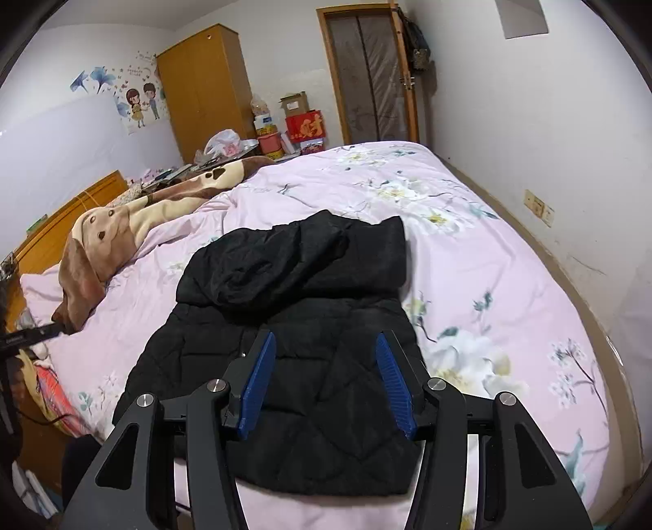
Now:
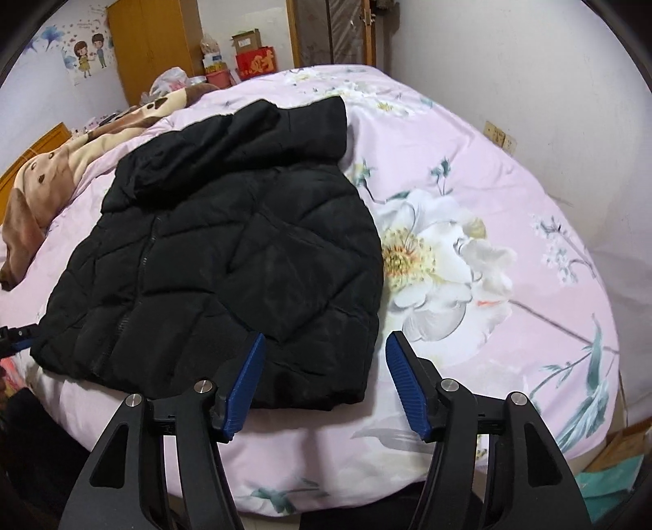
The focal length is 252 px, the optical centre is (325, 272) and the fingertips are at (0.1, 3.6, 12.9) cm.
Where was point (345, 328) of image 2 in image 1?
[402, 456]
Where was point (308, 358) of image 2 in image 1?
[377, 471]
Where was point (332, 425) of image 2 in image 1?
[385, 505]
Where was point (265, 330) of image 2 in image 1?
[349, 450]
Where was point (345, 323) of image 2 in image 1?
[402, 453]
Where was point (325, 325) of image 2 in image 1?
[389, 452]
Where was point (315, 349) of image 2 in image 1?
[382, 466]
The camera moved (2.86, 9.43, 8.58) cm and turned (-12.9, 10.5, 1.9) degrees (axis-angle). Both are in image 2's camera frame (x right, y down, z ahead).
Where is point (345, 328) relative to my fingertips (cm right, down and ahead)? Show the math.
In image 1: (402, 456)
Lens distortion: too large to triangulate
Depth ~ 15.2 cm
Right of the camera = (x - centre x) * depth / focal length = (345 - 325) * 15.2 / 252 = 1.2 cm
Down from the camera = (y - centre y) * depth / focal length = (328 - 272) * 15.2 / 252 = 3.4 cm
From the fingertips = (right, down, depth) - fingertips = (1.2, 3.4, 15.2) - (0.1, 3.6, 12.9) = (1.1, -0.2, 2.3) cm
Between the fingers? no
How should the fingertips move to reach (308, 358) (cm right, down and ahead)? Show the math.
In image 1: (377, 471)
Lens distortion: too large to triangulate
Depth ~ 14.3 cm
Right of the camera ~ -1.0 cm
Down from the camera ~ 5.1 cm
From the fingertips = (right, down, depth) - fingertips = (-1.0, 5.1, 14.3) - (0.1, 3.6, 12.9) = (-1.1, 1.5, 1.4) cm
Between the fingers? maybe
